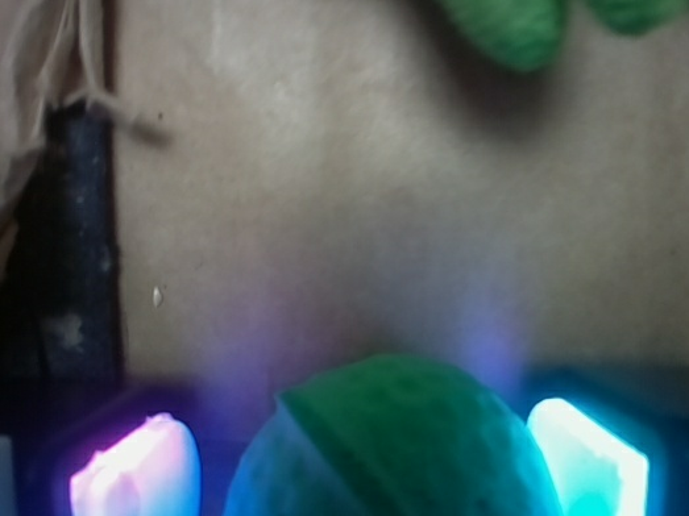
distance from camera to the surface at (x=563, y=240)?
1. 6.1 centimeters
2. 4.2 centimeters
1.
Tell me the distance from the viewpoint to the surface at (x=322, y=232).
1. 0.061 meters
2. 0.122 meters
1.
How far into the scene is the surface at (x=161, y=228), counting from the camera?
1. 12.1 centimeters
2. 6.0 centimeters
2.
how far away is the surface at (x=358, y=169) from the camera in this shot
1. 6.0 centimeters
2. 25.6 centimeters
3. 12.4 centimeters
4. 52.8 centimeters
1.
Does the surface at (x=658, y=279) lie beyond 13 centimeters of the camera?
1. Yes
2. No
2.
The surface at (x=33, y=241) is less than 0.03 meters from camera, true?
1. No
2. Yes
1.
